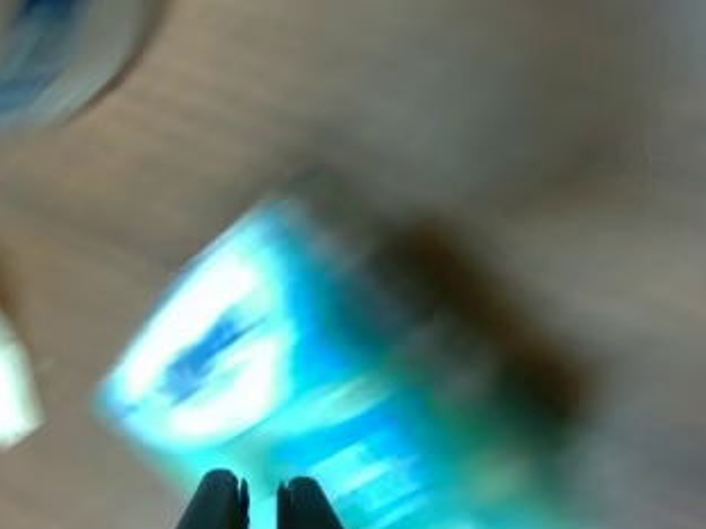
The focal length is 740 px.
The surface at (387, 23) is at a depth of 129 mm.
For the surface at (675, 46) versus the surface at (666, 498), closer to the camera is the surface at (675, 46).
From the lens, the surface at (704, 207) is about 125 mm away.
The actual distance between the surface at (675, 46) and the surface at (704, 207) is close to 26 mm.
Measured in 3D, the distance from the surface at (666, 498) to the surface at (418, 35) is 95 mm.
